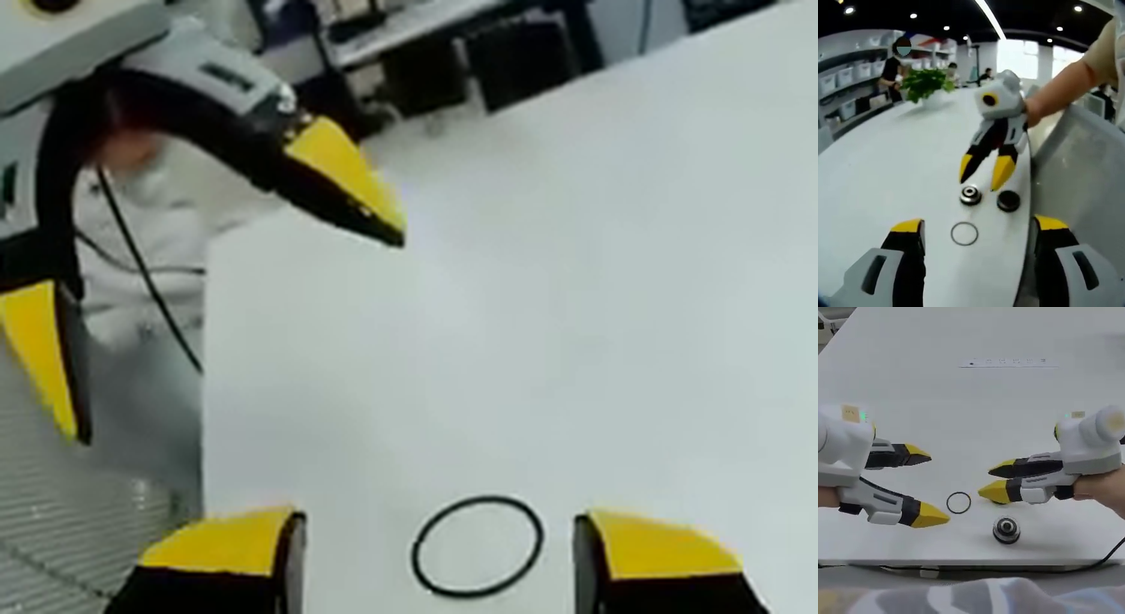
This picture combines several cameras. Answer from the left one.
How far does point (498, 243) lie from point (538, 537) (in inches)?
8.19

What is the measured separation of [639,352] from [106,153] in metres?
0.239

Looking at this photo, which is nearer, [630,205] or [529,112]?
[630,205]

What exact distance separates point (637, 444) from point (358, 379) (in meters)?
0.140

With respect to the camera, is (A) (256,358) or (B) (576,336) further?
(A) (256,358)

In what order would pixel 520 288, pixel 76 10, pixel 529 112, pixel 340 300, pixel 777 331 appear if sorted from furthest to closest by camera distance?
pixel 529 112 → pixel 340 300 → pixel 520 288 → pixel 777 331 → pixel 76 10

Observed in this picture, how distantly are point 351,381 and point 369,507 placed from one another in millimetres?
84

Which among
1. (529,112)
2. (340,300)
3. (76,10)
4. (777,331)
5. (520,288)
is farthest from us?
(529,112)

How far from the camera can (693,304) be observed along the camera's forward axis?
26.1 cm

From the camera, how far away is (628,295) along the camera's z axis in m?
0.285

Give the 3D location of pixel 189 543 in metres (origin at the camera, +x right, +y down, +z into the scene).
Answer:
(-0.035, 0.040, 0.095)

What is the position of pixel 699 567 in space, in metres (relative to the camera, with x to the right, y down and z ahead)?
(0.044, 0.042, 0.086)

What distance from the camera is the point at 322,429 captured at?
28.1cm

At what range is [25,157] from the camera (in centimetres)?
18.2

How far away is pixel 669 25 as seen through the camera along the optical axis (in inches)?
66.02

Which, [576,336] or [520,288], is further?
[520,288]

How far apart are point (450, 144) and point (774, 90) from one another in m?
0.287

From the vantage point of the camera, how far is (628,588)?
0.084 metres

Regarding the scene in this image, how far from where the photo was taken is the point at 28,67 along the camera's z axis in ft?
0.587

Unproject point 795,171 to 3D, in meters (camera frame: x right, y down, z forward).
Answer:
(0.224, -0.071, 0.314)

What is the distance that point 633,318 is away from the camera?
0.270 metres

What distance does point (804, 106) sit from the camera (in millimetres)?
379

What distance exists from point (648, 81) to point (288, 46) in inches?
117.18
